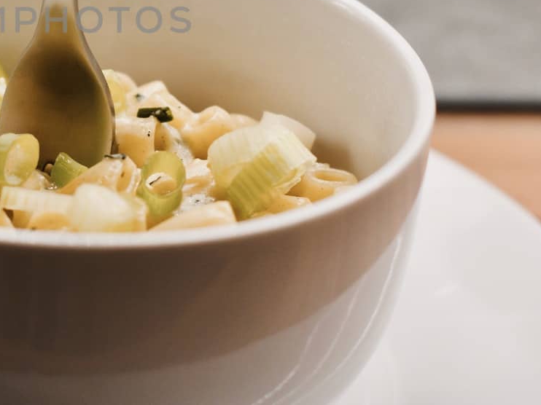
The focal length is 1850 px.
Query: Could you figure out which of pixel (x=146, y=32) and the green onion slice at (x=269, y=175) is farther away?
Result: pixel (x=146, y=32)
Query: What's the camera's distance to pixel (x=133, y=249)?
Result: 303 millimetres
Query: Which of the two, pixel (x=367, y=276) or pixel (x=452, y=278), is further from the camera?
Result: pixel (x=452, y=278)
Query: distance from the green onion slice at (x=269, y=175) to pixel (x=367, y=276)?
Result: 38 millimetres
